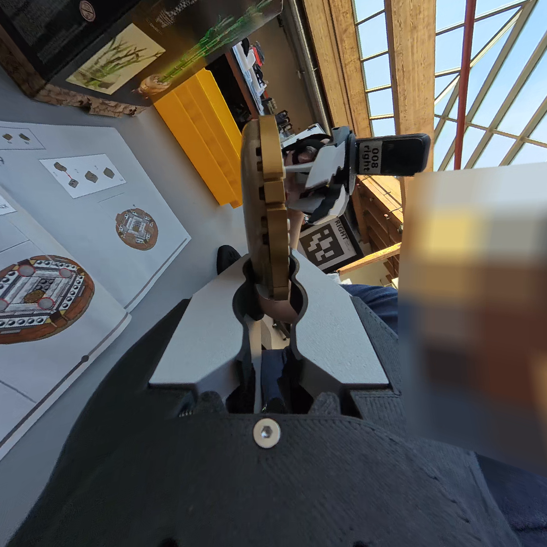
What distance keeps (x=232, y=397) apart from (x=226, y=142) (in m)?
0.480

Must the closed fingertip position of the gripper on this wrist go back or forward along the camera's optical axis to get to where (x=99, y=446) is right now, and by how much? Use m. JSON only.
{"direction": "back", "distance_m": 0.101}

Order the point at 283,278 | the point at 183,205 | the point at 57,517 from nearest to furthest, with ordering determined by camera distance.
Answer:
the point at 57,517
the point at 283,278
the point at 183,205

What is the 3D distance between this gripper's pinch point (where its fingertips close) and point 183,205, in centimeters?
31.8

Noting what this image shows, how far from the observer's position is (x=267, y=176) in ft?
0.294

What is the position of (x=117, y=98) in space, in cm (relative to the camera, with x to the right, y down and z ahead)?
(-19.4, -21.7, 28.5)

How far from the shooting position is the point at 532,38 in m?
4.242

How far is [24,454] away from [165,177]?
0.370 meters

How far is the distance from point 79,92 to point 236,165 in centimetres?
30.5

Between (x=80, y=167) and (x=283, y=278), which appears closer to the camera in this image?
(x=283, y=278)

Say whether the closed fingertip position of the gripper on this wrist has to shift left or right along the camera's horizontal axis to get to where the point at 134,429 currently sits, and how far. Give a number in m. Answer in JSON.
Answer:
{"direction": "left", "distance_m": 0.033}

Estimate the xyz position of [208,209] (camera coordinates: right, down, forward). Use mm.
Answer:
(-144, -142, 506)

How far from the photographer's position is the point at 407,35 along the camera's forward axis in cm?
326.0

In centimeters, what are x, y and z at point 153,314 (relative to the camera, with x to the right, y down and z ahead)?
(-13.4, 4.5, 25.5)

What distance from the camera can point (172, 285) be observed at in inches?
11.90

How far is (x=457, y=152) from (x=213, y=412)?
605.2cm

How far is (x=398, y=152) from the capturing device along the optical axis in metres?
0.277

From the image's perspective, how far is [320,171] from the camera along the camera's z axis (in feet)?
0.690

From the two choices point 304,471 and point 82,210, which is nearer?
point 304,471

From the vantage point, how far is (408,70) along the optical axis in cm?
352.1

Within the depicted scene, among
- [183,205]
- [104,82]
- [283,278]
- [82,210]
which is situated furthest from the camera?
[183,205]

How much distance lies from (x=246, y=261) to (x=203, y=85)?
66.7cm

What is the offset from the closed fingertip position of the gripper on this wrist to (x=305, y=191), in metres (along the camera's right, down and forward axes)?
(0.042, -0.091, 0.141)

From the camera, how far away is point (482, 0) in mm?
4629

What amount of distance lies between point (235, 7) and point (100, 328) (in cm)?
34.6

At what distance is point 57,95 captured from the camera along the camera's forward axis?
0.225 metres

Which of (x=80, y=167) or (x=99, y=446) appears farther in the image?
(x=80, y=167)
